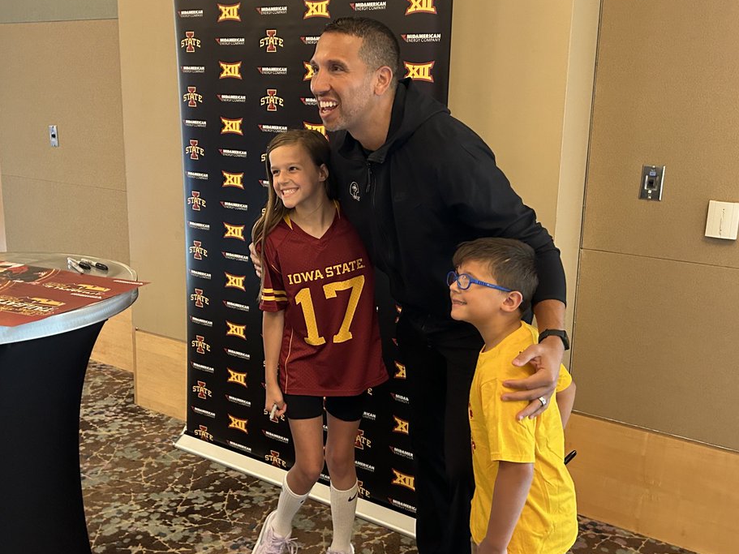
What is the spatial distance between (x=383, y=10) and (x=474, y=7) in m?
0.30

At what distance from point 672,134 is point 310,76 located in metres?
1.25

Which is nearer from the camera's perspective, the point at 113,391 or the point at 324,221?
the point at 324,221

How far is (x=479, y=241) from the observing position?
5.40 feet

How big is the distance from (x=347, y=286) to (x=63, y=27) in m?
2.73

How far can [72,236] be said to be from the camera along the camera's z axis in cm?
410

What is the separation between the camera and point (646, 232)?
253cm

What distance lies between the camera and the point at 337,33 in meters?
1.79

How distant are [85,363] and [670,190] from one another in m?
1.92

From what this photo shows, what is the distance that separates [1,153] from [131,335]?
1.44m

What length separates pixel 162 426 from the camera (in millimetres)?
3485

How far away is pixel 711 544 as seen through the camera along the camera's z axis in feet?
8.58

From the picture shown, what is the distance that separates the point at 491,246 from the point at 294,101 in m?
1.32

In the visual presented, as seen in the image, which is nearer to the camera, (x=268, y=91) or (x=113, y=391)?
(x=268, y=91)

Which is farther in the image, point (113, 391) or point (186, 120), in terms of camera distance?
point (113, 391)

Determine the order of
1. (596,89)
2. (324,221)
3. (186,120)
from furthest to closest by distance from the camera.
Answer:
(186,120), (596,89), (324,221)

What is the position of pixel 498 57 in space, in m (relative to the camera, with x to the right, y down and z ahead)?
(0.42, -0.71, 2.36)

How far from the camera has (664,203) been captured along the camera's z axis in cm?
248

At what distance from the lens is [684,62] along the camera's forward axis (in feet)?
7.75

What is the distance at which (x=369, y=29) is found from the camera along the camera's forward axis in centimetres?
179

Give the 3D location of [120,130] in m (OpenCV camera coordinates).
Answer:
(-1.32, -0.77, 3.73)

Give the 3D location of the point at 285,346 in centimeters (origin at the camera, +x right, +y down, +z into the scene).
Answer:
(-26, 21, 219)

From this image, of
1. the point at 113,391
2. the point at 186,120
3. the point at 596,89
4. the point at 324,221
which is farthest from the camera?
the point at 113,391
